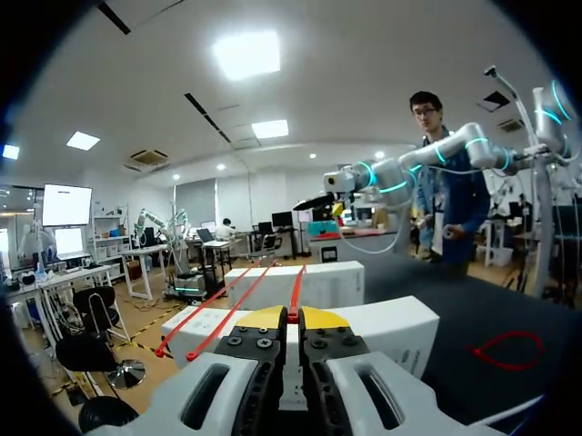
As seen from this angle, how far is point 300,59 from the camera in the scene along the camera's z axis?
4.874 ft

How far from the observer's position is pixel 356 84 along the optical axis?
1.961 metres

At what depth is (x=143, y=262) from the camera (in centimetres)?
211.2

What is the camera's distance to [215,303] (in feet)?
7.341

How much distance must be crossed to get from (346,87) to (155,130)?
9.630ft

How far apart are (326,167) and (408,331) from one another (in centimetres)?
544.5

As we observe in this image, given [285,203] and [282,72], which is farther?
[285,203]

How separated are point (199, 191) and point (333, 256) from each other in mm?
5060

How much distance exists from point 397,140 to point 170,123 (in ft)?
15.482

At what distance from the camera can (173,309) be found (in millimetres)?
1937

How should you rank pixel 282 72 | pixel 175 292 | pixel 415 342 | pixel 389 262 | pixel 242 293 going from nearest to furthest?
pixel 415 342 → pixel 242 293 → pixel 389 262 → pixel 282 72 → pixel 175 292

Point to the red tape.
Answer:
(296, 289)

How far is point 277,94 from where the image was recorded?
6.953ft

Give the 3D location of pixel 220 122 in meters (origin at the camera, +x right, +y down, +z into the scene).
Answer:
(-1.188, -1.631, 2.581)

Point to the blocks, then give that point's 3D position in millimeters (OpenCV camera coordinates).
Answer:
(390,326), at (83, 89, 136)

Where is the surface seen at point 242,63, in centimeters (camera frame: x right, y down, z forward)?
(-54.1, -165.2, 138.9)

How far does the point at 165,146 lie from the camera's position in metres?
2.831

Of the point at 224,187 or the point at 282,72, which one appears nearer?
the point at 282,72

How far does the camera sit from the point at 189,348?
141 mm
